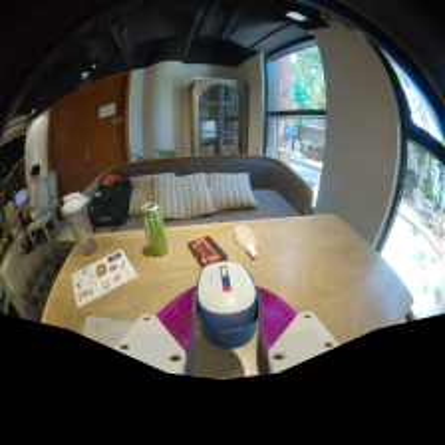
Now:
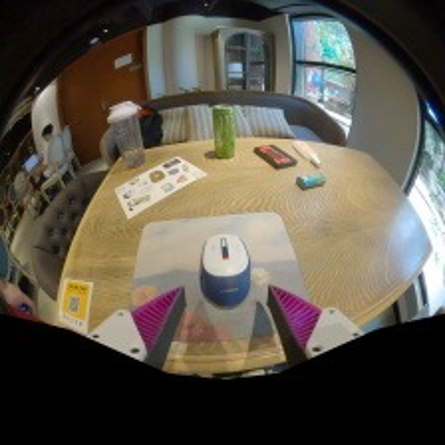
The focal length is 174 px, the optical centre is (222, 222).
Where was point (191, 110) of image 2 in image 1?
[157, 180]
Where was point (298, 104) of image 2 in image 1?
[266, 165]
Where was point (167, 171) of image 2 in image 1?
[109, 266]
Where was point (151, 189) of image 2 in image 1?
[95, 283]
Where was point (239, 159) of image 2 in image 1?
[170, 257]
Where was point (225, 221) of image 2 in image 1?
[139, 327]
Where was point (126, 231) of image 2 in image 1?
[75, 317]
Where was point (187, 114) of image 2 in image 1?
[153, 184]
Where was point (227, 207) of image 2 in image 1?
[144, 314]
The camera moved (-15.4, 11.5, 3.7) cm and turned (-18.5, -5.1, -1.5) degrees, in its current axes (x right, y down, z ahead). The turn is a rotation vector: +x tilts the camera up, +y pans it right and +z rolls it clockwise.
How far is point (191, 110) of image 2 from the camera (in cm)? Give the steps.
In image 1: (157, 180)
Lens distortion: too large to triangulate
Estimated depth ≈ 112.3 cm
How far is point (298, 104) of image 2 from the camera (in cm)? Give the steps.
In image 1: (266, 165)
Lens distortion: too large to triangulate
Estimated depth ≈ 117.9 cm
